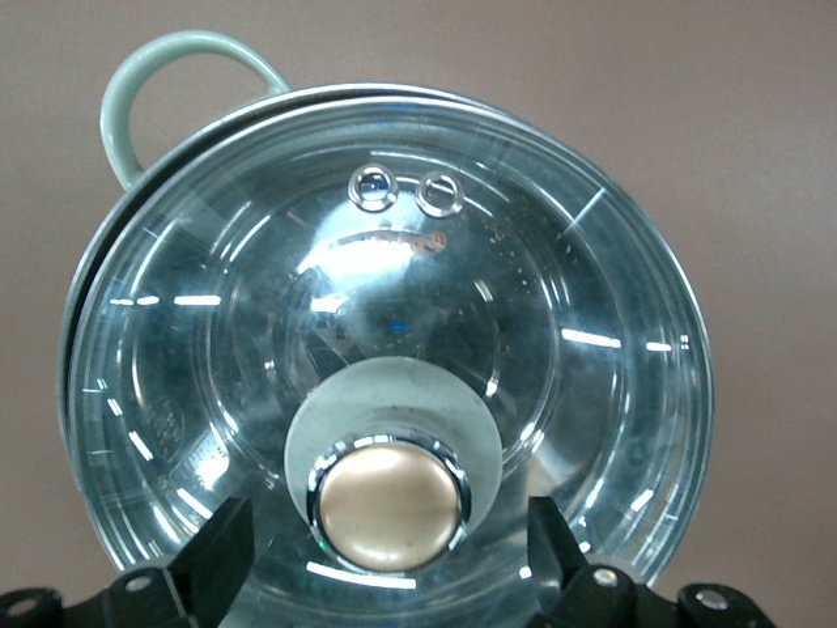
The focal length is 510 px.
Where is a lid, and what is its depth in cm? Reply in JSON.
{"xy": [335, 229], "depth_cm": 22.3}
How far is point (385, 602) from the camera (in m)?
0.230
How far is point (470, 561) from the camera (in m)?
0.230
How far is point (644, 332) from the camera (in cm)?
21.4
